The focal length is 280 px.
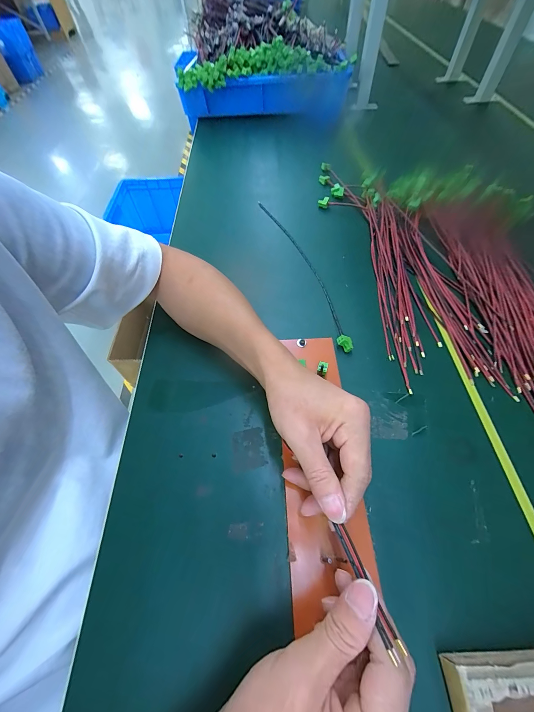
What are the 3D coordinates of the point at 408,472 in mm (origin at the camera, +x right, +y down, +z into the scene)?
(142, 116, 279)

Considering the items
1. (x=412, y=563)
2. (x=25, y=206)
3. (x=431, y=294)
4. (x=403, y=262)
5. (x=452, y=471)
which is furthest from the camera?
(x=403, y=262)

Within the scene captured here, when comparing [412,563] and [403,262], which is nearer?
[412,563]

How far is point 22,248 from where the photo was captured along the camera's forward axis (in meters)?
0.22

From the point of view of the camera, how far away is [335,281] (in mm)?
432

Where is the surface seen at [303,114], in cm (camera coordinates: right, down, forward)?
(8.8, -58.3, 67.3)

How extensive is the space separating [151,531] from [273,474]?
0.12 meters

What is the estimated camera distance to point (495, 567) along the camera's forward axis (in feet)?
0.78

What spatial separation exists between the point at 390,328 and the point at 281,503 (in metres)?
0.25

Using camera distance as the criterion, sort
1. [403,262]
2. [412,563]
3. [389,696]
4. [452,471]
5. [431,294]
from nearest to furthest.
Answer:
[389,696], [412,563], [452,471], [431,294], [403,262]

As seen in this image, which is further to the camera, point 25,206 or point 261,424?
point 261,424

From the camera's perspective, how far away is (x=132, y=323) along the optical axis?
1.07 m

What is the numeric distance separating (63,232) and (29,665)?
365 millimetres

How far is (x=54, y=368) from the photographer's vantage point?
0.857 feet

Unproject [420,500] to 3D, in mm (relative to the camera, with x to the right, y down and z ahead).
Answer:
(146, 138, 265)

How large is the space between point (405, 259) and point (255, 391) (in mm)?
319

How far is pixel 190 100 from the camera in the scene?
787 millimetres

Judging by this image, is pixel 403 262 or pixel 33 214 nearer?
pixel 33 214

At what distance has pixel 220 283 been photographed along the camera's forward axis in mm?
326

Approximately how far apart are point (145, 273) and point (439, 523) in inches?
15.57

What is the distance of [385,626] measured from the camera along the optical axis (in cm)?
15.9

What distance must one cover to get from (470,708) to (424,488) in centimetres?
13.7

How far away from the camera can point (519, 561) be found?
23.8cm
